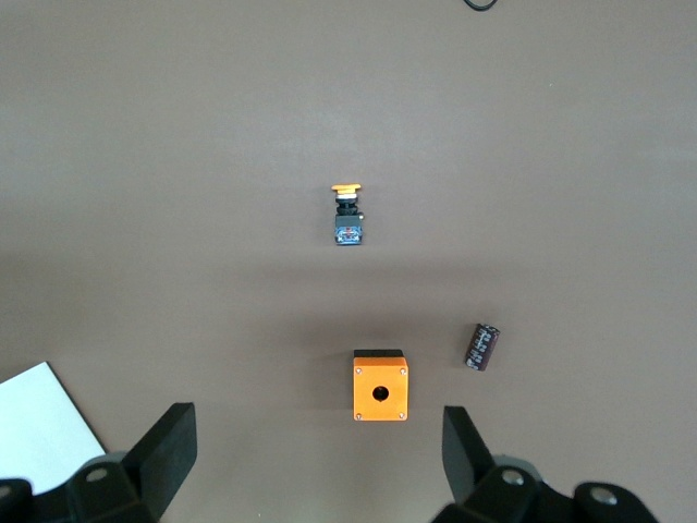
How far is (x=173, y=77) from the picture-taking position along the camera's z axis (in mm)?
555

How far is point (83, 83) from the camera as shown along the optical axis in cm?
55.7

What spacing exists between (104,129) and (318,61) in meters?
0.304

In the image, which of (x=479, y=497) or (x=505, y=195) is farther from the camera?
(x=505, y=195)

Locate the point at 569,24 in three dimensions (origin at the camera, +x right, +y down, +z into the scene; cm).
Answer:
(28.2, -30.9, 54.1)

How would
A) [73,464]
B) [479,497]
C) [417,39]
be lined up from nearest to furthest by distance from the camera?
[479,497] < [417,39] < [73,464]

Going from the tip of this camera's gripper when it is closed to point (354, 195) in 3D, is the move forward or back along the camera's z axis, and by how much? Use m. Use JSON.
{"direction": "forward", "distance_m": 0.393}

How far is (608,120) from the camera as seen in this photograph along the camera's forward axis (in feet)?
1.838

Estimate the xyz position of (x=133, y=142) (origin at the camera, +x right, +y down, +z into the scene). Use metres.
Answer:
(-0.296, -0.164, 0.569)

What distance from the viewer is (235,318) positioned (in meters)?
0.608

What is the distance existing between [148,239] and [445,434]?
557 millimetres

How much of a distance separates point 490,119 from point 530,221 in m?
0.150

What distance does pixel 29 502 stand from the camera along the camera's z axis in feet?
0.335

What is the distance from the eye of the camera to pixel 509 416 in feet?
2.068

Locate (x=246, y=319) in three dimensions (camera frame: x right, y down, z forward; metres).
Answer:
(-0.151, 0.082, 0.608)

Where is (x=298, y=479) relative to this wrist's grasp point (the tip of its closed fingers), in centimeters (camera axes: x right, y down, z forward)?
(-7.0, 27.6, 48.6)

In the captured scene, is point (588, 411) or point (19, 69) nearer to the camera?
point (19, 69)

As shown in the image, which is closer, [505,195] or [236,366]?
[505,195]

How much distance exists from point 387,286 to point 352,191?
14.3 cm

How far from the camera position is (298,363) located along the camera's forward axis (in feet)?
2.029

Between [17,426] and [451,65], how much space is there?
0.730m

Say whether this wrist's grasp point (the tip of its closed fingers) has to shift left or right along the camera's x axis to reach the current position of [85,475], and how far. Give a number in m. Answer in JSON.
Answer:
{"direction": "left", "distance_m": 0.059}

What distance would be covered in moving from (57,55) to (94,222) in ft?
0.730

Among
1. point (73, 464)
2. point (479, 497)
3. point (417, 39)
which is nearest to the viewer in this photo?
point (479, 497)

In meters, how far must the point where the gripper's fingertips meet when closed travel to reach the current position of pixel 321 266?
0.436

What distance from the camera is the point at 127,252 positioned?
593mm

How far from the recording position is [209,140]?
56.8 cm
